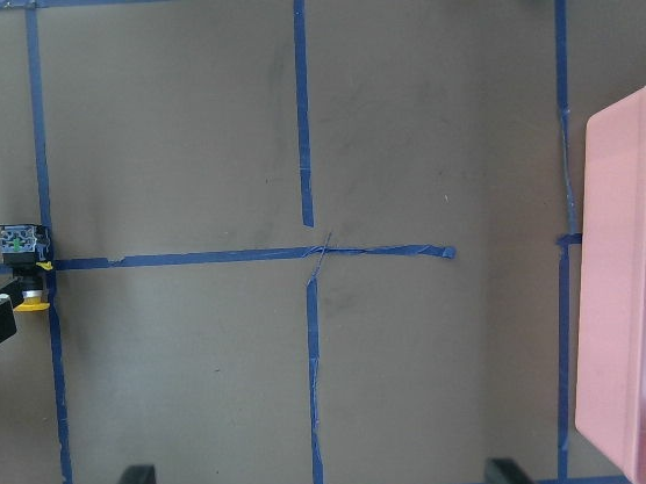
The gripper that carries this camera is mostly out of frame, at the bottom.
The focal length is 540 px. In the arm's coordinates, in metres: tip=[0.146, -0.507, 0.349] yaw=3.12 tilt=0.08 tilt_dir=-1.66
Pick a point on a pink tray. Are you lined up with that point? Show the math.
Pink tray: pixel (611, 394)
Spot straight below the gripper: (291, 332)
Error right in the picture ≈ 0.264 m
Error up in the picture ≈ -0.051 m
Picture right, in the arm's axes = (cos(yaw), sin(yaw)) = (cos(3.12), sin(3.12)) = (-1.000, 0.022)
Picture up, in the arm's axes = (-sin(yaw), cos(yaw)) = (-0.022, -1.000)
Move = error right × picture right + error up × picture up = 0.264 × (-1.000, 0.022) + (-0.051) × (-0.022, -1.000) = (-0.263, 0.057) m
Target = tip + move = (0.146, -0.507) + (-0.263, 0.057) = (-0.117, -0.450) m
Length of the move = √((-0.263)² + 0.057²) = 0.269 m
Lined up (within 0.02 m)? 0.269 ≥ 0.02, so no
